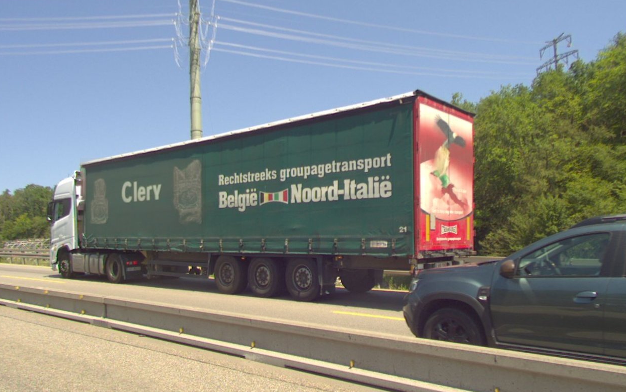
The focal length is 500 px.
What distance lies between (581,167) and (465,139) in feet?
161

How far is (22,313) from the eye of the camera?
10.2 metres

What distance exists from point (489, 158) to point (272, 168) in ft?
16.0

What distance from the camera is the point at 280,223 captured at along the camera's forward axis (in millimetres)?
11497

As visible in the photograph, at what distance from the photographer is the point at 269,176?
11.8 m

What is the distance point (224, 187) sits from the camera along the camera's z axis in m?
12.9

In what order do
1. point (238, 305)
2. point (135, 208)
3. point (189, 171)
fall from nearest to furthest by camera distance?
point (238, 305)
point (189, 171)
point (135, 208)

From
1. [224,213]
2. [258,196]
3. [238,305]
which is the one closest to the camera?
[238,305]

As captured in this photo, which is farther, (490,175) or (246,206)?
(246,206)

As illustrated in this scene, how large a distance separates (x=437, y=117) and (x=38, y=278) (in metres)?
18.3

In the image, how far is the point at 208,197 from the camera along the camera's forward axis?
1328cm

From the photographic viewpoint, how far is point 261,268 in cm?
1186

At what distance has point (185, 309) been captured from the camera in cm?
1026

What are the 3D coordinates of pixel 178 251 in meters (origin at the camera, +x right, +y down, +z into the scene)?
(-3.82, 1.53, 14.20)

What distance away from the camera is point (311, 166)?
10956mm

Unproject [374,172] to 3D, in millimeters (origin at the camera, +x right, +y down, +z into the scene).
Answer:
(1196, -446, 9864)

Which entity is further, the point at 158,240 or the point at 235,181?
the point at 158,240

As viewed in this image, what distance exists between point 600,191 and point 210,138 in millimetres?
42458

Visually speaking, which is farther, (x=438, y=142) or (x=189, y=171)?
(x=189, y=171)

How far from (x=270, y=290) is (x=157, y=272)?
535 centimetres

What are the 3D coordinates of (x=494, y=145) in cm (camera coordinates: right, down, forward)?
(341, -91, 953)

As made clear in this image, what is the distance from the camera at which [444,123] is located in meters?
9.03

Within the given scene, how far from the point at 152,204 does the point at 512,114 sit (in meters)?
10.2
